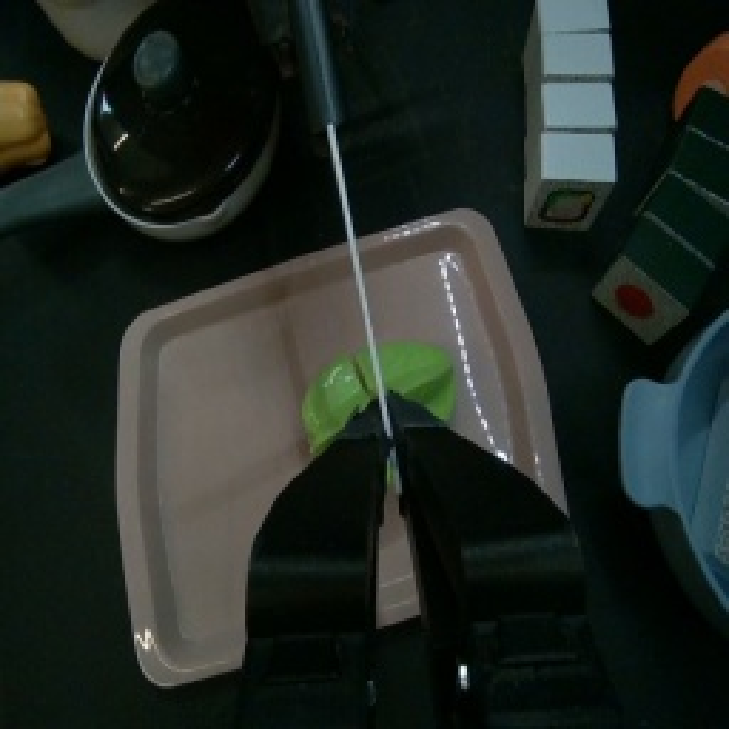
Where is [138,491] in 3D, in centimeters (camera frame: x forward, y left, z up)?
(23.4, 12.0, -5.1)

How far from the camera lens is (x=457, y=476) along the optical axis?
3.59 inches

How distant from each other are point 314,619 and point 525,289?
21.5 cm

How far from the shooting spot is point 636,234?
21.6cm

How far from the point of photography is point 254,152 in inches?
9.54

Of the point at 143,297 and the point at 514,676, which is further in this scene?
the point at 143,297

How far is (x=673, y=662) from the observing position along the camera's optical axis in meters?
0.207

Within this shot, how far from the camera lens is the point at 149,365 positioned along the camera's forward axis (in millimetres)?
252

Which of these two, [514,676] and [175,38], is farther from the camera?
[175,38]

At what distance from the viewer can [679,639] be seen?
209 mm

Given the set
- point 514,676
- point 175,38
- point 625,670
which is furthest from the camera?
point 175,38

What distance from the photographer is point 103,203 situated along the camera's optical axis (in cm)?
25.7

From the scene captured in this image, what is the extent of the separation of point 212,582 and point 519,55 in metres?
0.298

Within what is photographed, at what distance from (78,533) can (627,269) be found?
0.990ft

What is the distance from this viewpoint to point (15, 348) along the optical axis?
0.265m

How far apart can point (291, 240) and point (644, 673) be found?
0.248 metres

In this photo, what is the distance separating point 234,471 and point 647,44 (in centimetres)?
31.8

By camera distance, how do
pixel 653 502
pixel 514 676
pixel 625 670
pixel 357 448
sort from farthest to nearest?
pixel 625 670 > pixel 653 502 > pixel 357 448 > pixel 514 676

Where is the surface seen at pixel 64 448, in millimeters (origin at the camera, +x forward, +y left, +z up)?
(249, 170, -36)

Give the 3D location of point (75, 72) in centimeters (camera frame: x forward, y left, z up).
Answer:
(30.9, 20.3, 15.2)

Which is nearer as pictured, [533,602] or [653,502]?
[533,602]

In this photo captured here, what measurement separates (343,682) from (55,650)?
0.769 ft

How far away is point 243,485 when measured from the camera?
238mm
